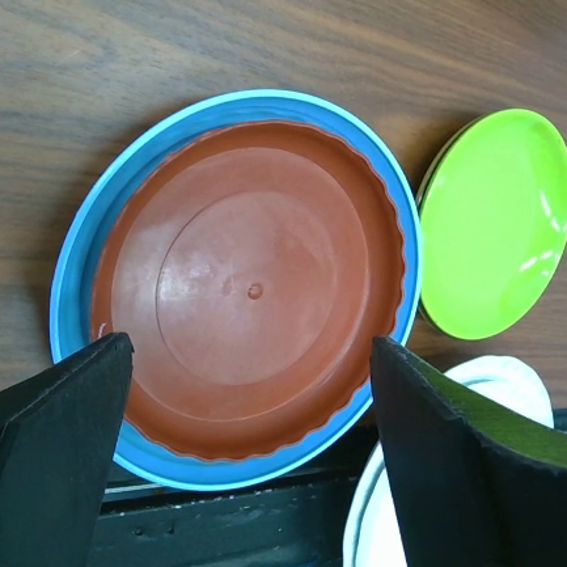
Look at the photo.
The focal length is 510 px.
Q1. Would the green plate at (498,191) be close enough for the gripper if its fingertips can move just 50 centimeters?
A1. yes

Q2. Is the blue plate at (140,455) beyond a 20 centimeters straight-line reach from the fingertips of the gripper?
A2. no

